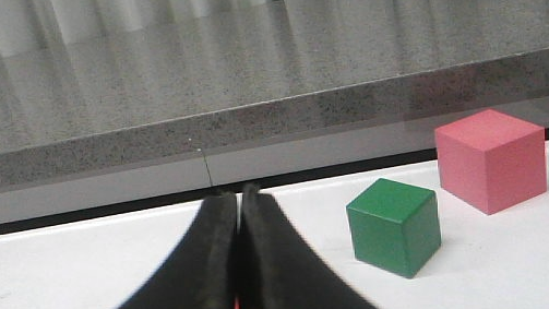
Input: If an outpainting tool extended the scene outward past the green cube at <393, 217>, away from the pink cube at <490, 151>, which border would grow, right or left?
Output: Left
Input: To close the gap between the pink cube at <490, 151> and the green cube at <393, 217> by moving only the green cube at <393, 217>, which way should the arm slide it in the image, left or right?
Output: Right
